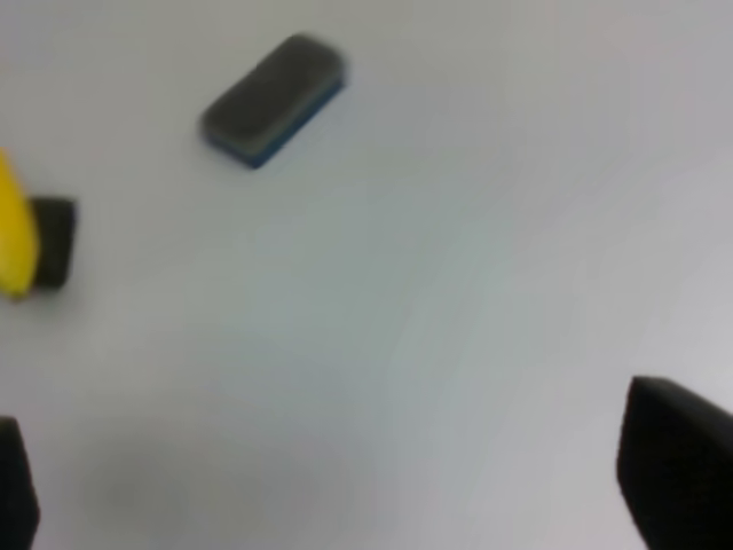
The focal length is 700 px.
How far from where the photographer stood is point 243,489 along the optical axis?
36.8 cm

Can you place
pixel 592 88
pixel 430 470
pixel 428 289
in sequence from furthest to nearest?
pixel 592 88, pixel 428 289, pixel 430 470

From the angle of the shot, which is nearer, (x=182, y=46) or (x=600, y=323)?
(x=600, y=323)

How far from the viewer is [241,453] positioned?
37.8 centimetres

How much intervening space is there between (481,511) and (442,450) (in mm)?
36

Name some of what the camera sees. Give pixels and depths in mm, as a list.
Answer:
- grey-and-blue eraser block (276, 99): 492 mm

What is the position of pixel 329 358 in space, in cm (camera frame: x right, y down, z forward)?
(-2.5, 3.9, 40.5)

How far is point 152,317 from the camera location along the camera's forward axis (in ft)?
1.392

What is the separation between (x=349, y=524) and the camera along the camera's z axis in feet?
1.167

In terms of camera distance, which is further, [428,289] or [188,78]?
[188,78]

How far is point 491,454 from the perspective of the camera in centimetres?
37.1

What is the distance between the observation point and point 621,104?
1.630 ft

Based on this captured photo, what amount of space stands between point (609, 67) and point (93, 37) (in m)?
0.397

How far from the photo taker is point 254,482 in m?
0.369

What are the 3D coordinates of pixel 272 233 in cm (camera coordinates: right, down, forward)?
(-6.5, -3.7, 45.3)

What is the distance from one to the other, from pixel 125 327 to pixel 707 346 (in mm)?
336

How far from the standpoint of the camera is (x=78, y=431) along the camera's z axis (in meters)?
0.389

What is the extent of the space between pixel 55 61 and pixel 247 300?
0.907ft
